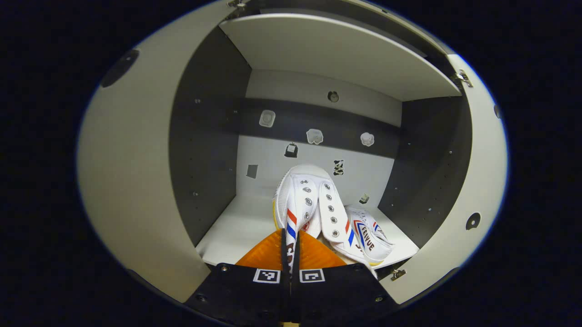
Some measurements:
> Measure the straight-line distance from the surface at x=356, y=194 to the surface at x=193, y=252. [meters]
0.443 m
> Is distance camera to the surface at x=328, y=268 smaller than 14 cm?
Yes
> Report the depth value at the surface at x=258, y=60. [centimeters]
24.8 cm
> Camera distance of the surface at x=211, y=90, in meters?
0.172 m
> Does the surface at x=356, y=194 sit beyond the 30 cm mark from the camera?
Yes
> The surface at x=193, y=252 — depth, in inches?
5.6 in
